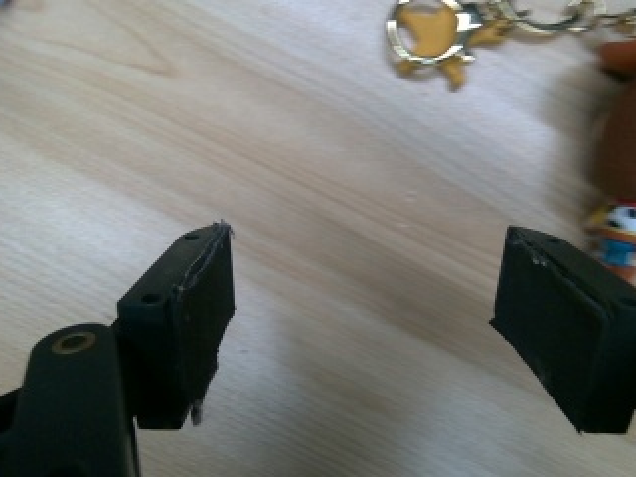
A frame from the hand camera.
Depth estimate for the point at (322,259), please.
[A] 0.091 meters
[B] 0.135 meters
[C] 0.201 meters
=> B
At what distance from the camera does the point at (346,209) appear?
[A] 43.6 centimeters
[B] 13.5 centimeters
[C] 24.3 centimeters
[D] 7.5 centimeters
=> B
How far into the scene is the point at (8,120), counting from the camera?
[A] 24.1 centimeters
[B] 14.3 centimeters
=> B
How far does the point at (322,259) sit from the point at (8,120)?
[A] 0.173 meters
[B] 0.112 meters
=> B
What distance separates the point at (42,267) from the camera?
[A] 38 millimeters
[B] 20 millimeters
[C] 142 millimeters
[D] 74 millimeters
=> C
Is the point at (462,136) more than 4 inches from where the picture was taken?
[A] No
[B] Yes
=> B
